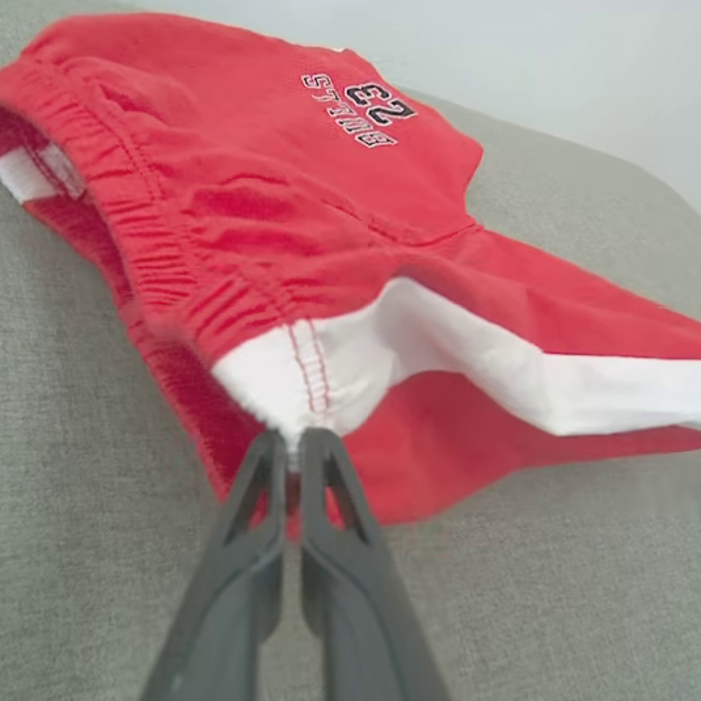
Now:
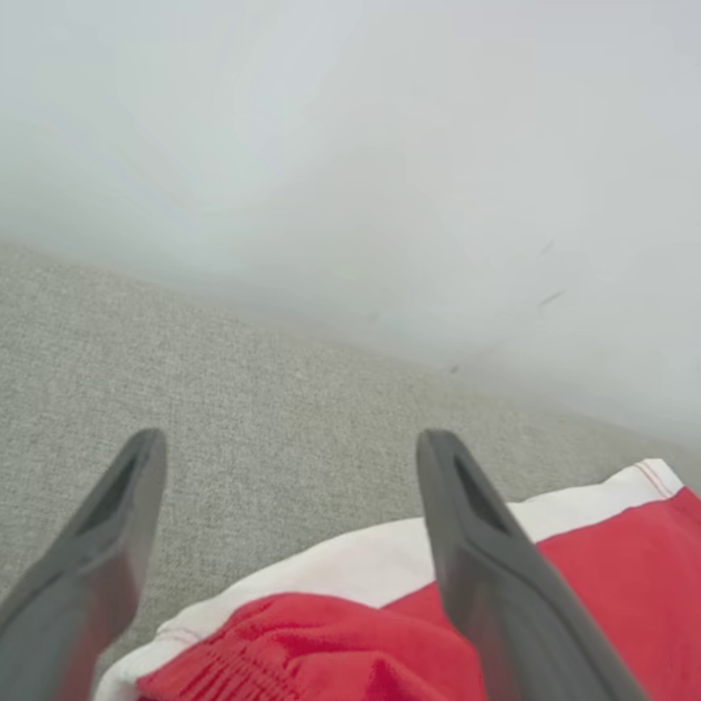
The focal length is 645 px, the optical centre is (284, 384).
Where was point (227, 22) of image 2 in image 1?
out of view
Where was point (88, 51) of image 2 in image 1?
out of view
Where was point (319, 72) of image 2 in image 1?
out of view
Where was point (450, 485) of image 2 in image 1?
on the gripper
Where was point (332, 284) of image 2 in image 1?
out of view
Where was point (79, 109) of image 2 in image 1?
out of view
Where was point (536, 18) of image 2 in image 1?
out of view
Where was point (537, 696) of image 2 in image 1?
on the gripper
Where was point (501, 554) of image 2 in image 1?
on the gripper
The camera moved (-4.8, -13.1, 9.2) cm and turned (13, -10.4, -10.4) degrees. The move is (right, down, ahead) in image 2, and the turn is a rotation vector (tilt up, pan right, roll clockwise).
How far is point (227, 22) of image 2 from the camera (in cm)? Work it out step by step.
Match in image 1: out of view, so can't triangulate
Depth by eye ≈ 33.6 cm
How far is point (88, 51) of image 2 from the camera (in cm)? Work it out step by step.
Match in image 1: out of view, so can't triangulate
Depth by eye ≈ 34.2 cm
